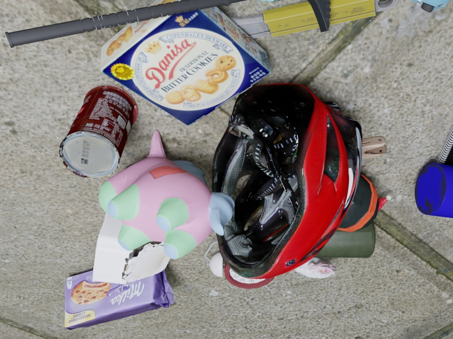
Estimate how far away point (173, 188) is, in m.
0.553
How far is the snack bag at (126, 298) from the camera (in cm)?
82.4
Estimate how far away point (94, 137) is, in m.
0.564
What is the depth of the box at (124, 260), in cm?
75.1
